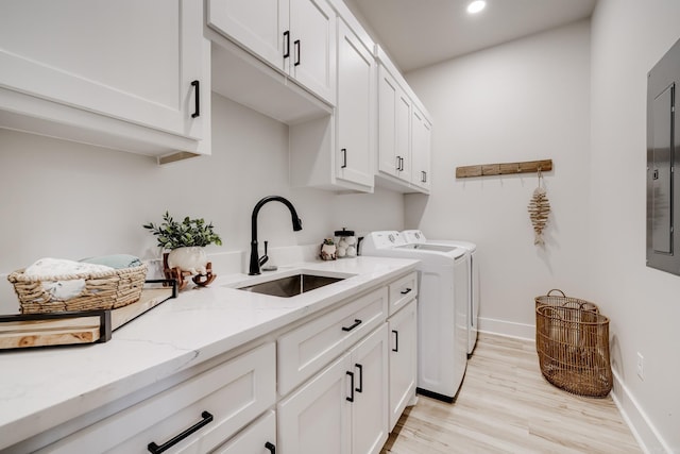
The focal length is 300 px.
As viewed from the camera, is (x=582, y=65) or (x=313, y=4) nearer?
(x=313, y=4)

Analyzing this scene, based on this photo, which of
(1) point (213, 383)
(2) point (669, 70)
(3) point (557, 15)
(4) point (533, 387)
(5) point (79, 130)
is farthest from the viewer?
(3) point (557, 15)

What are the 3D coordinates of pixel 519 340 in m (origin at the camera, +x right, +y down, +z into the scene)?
(1.73, 1.10, 2.88)

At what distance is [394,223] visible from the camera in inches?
129

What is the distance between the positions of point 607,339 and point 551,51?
2538 mm

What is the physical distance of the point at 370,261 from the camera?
190 cm

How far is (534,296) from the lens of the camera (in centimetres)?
287

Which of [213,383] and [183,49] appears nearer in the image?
[213,383]

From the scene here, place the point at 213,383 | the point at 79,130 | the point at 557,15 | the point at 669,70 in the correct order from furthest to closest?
1. the point at 557,15
2. the point at 669,70
3. the point at 79,130
4. the point at 213,383

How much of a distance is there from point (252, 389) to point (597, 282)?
111 inches

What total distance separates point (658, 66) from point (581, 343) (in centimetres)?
168

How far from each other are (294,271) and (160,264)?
63 cm

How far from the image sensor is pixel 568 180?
273 cm

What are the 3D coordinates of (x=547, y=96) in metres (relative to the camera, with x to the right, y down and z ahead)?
(1.97, -1.24, 2.82)

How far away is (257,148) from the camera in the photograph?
1.54 m

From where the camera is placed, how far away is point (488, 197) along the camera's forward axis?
120 inches

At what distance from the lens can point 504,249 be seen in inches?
118

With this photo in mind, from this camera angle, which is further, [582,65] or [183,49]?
[582,65]

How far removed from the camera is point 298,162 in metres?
1.70

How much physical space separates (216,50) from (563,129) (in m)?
3.05

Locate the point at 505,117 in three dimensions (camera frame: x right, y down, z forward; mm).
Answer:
(1663, -1101, 2998)

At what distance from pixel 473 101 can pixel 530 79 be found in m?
0.52

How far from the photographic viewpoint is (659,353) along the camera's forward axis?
1388 millimetres
